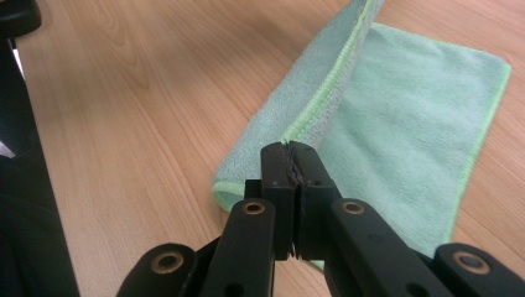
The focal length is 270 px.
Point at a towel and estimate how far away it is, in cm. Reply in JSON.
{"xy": [385, 97], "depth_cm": 23.3}
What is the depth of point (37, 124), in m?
0.237
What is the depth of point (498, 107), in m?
0.222
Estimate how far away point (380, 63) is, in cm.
25.5
